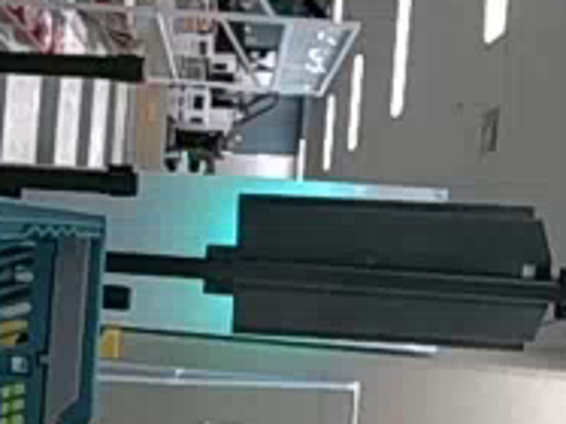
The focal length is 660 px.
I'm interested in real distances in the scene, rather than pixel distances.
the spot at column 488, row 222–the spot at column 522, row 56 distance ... 2.6 m.
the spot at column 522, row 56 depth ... 4.0 m.
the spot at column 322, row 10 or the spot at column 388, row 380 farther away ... The spot at column 322, row 10.
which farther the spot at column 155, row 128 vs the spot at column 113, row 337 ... The spot at column 155, row 128.
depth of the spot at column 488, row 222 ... 1.6 m.
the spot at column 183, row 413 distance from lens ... 2.2 m.
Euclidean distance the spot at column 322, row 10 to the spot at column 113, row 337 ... 4.9 m.
